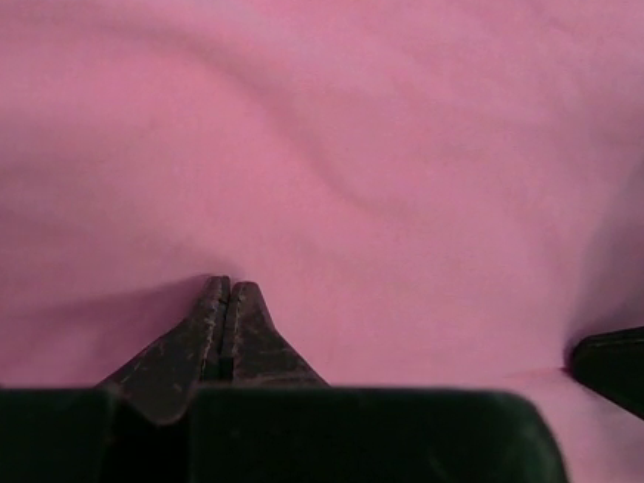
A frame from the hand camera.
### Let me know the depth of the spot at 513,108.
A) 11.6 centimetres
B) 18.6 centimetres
B) 18.6 centimetres

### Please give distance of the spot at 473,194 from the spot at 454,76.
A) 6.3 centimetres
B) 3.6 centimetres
B) 3.6 centimetres

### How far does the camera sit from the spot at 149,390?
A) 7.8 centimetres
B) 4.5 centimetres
A) 7.8 centimetres

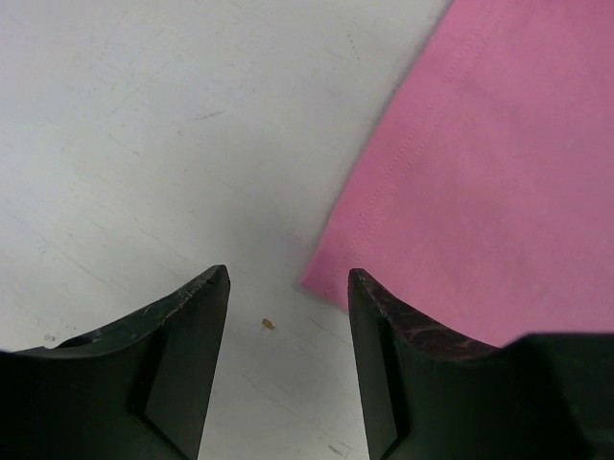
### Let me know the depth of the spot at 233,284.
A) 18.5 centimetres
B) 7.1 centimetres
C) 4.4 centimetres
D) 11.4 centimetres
A) 18.5 centimetres

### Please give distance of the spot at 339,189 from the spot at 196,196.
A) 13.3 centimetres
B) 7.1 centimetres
B) 7.1 centimetres

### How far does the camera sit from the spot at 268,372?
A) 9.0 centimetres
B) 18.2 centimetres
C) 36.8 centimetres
B) 18.2 centimetres

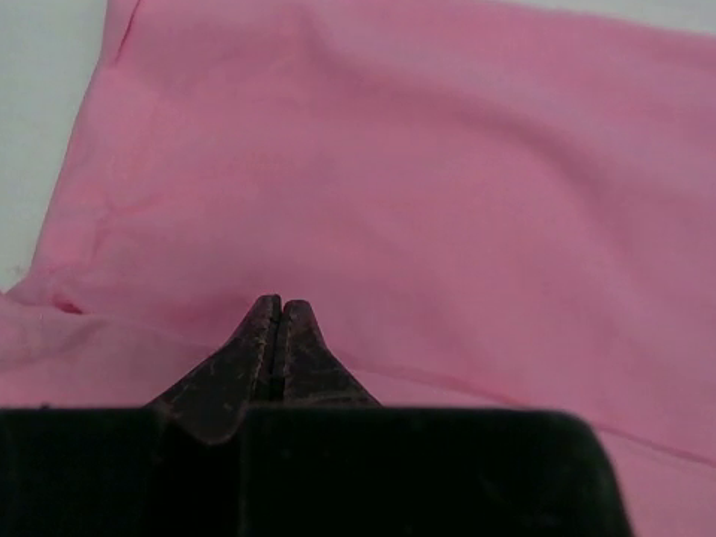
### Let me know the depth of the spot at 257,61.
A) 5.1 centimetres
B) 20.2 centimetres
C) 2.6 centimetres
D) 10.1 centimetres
B) 20.2 centimetres

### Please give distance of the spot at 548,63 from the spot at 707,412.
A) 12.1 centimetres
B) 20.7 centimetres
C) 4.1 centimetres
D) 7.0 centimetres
A) 12.1 centimetres

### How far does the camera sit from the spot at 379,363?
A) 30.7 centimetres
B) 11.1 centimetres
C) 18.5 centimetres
C) 18.5 centimetres

